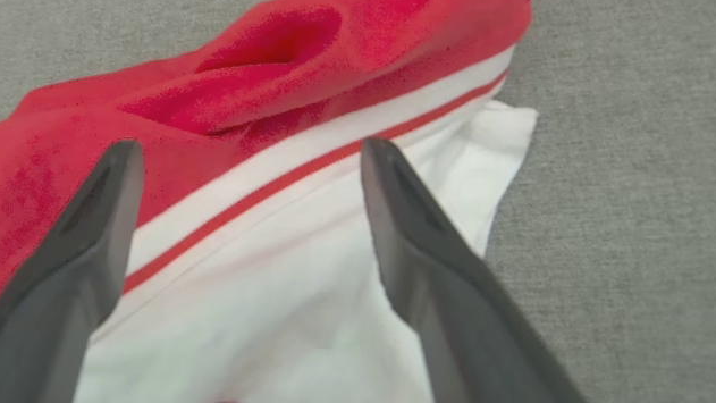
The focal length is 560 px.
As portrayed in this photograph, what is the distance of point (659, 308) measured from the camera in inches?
6.66

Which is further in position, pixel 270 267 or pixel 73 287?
pixel 270 267

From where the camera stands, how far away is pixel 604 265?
0.569 ft

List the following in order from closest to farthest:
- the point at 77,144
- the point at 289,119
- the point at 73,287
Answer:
the point at 73,287, the point at 77,144, the point at 289,119

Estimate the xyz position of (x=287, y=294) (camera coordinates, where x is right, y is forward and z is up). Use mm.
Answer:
(-17, 135, -22)

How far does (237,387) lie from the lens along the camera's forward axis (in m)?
0.151

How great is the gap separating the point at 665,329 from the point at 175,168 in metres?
0.133

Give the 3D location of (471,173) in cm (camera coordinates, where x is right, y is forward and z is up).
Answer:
(3.3, 17.7, 0.9)

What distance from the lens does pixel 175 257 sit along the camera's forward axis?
0.128 m

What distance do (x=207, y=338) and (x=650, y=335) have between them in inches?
4.57

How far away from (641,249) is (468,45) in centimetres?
7.6

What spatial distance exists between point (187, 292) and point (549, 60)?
137 mm

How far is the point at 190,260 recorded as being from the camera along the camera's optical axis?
0.423 ft

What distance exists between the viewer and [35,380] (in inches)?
2.42

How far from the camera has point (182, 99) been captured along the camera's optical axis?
0.446ft

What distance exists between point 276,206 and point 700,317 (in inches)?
4.47

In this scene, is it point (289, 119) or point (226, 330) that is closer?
point (226, 330)

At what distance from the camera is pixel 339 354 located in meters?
0.158

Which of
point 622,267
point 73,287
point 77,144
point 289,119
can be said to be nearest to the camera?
point 73,287

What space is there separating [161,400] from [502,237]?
0.107 metres

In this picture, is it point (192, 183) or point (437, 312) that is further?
point (192, 183)

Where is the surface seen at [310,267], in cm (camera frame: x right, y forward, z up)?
(-1.2, 13.9, -1.6)

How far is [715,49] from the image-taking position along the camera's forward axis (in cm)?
18.7
